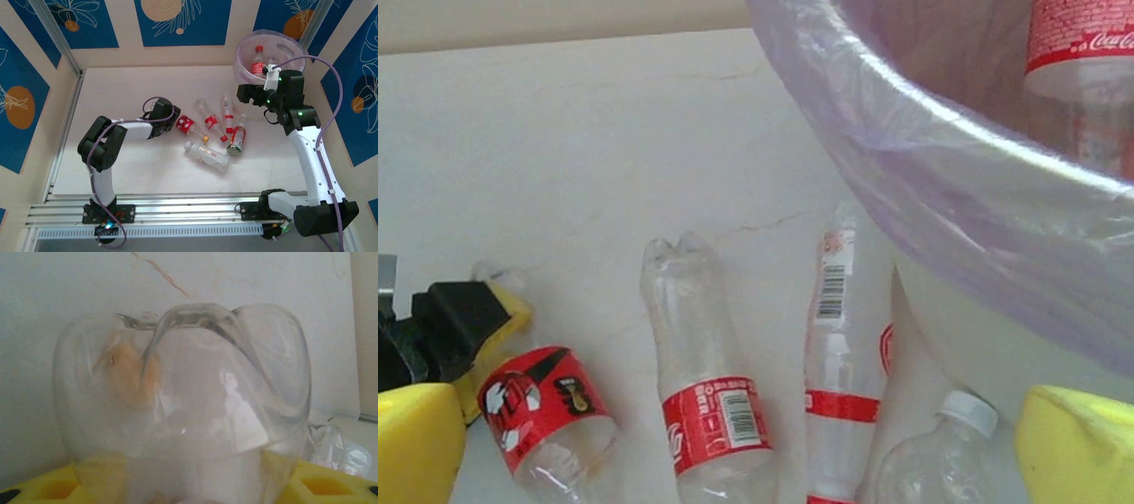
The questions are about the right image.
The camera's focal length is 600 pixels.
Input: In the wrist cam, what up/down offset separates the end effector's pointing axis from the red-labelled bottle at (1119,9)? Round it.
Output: up: 4 cm
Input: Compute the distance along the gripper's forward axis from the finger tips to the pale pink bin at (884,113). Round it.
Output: 6 cm
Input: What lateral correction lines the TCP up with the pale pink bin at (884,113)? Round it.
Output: right: 3 cm
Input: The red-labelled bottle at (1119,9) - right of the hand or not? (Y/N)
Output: Y
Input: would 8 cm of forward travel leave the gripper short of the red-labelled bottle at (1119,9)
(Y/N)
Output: Y
